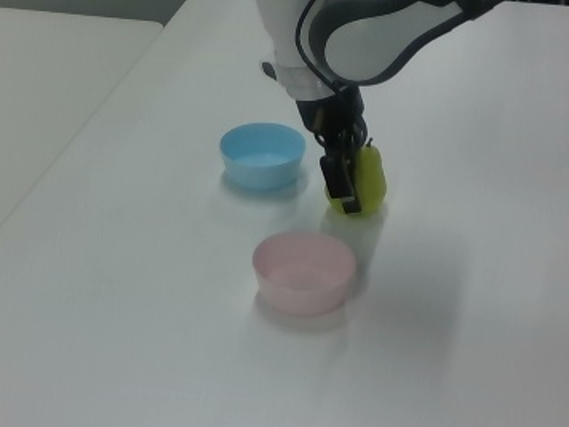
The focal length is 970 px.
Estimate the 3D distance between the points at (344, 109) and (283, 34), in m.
0.124
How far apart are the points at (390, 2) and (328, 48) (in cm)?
7.4
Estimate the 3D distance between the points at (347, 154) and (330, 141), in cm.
3.0
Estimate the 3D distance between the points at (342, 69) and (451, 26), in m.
0.110
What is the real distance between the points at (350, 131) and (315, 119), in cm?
7.2
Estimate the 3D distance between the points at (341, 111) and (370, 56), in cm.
17.8
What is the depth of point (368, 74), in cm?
97.0
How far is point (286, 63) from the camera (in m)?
1.098
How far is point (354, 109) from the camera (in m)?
1.136
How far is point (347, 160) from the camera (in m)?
1.182
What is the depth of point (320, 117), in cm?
113.8
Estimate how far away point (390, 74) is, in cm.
97.7
